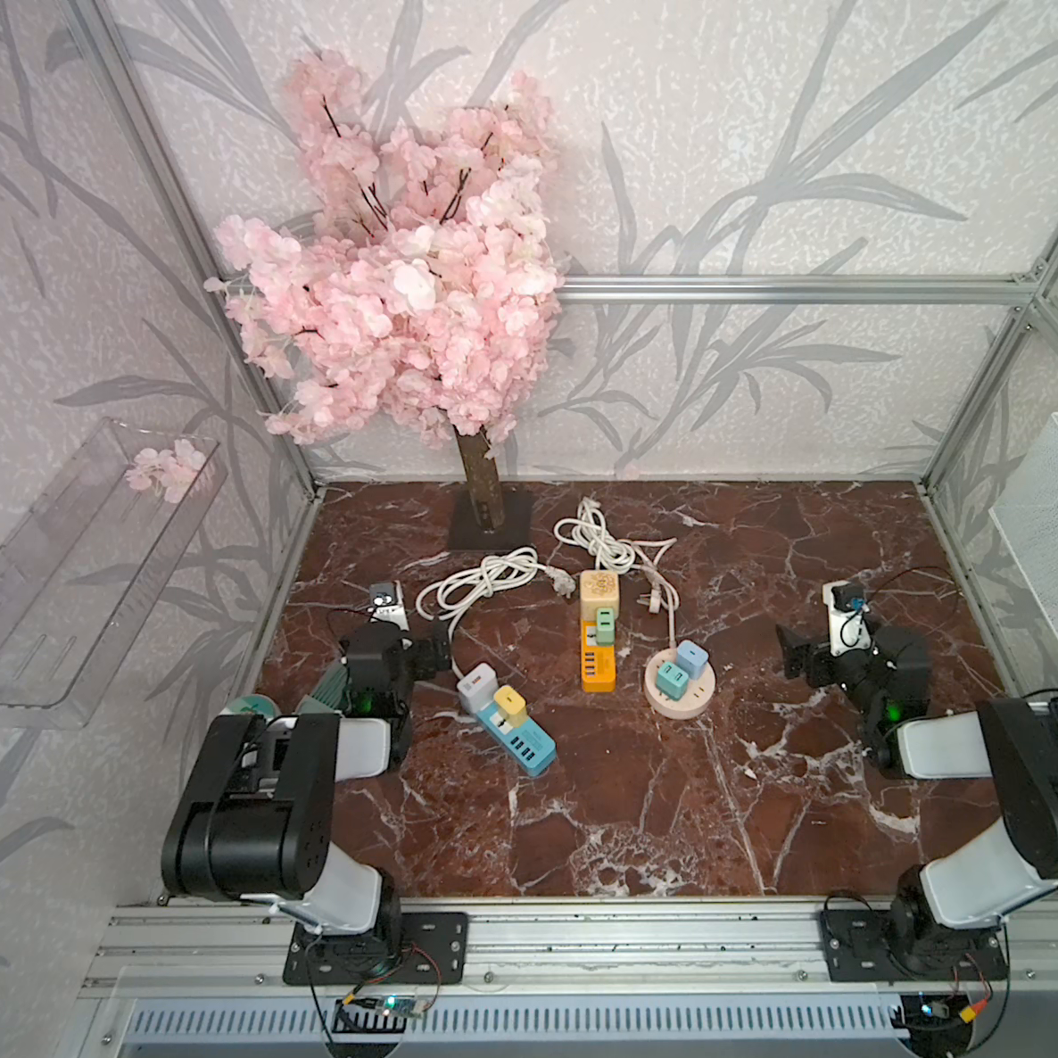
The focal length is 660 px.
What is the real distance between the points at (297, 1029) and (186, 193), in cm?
101.2
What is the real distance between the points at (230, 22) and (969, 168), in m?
0.91
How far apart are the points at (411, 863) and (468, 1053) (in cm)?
20.6
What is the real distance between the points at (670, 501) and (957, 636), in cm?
51.2
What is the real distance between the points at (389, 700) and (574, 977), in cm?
37.6
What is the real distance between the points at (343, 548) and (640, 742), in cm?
60.6
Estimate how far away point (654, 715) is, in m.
0.94
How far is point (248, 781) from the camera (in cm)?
51.5
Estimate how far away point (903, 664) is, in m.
0.72
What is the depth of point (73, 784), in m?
0.73
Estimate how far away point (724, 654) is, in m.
1.00
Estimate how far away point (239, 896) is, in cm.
45.2
